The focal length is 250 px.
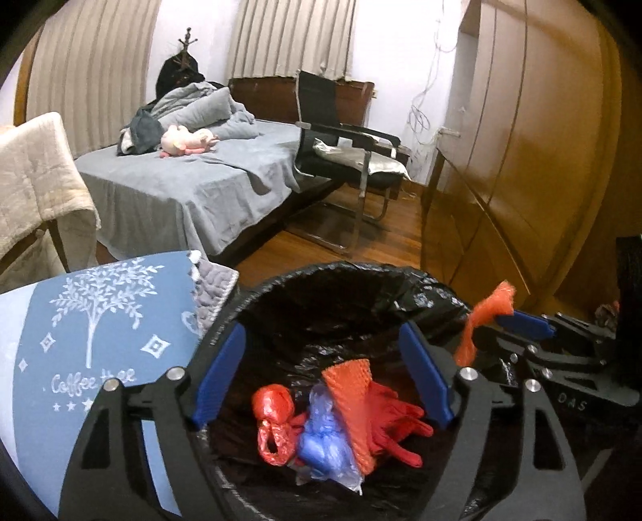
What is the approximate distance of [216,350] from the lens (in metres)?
0.088

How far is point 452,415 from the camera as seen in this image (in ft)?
0.195

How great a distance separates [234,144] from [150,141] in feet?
1.939

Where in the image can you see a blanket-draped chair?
[37,176]

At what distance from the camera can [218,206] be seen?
81.8 cm

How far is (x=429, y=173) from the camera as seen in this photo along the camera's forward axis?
2226 millimetres

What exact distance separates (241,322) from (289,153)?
1166 millimetres

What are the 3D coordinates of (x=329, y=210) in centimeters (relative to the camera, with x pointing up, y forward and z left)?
(36.9, 171.9, -4.6)

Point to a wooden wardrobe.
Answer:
[541,160]

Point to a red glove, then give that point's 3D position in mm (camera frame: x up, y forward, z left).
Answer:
[395,424], at (-200, 249, -90)

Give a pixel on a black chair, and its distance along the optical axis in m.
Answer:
[345, 160], 1.133 m

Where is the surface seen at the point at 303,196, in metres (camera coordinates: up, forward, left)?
(0.421, 1.517, 0.118)

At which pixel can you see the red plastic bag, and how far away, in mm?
[274,421], 211 mm

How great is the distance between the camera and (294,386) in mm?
317

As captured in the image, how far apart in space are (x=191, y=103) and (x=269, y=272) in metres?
1.239

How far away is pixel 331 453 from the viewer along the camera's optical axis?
0.199 m

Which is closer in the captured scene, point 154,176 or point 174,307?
point 174,307

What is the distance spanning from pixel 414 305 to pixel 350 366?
11.2 cm

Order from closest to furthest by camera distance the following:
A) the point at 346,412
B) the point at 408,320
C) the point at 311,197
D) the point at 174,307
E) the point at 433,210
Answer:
the point at 346,412 → the point at 174,307 → the point at 408,320 → the point at 433,210 → the point at 311,197

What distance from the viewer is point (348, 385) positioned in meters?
0.258

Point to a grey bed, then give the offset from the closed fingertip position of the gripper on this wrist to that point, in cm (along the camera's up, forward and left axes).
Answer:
[193, 188], offset (28.0, 57.3, 42.4)

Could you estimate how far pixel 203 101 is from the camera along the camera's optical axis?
1.180m

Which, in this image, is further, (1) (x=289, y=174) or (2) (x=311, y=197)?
(2) (x=311, y=197)
